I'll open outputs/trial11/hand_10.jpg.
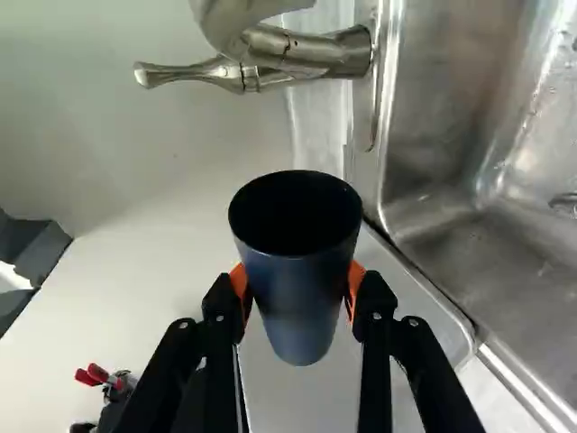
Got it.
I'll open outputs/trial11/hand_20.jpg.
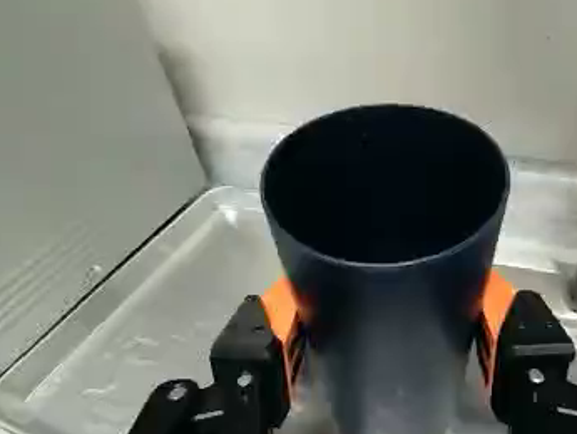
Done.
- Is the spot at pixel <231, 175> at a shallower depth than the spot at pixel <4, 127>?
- No
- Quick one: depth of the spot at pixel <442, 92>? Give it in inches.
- Approx. 15.7 inches
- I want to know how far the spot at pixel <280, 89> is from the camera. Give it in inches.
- Approx. 19.7 inches
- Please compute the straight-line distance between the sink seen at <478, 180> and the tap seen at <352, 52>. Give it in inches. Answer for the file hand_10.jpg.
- Approx. 11.8 inches
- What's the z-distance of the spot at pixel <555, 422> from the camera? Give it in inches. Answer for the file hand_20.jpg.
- Approx. 3.8 inches
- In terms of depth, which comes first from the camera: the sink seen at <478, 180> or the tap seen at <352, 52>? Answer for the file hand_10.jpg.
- The tap
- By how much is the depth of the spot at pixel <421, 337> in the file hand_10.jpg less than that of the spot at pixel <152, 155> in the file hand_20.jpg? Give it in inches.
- 15.0 inches
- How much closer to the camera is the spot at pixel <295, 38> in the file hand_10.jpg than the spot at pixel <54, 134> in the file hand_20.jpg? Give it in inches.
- 8.0 inches
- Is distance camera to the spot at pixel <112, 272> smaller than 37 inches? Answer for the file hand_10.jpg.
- Yes
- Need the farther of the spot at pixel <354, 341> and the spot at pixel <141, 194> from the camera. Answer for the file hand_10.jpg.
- The spot at pixel <354, 341>
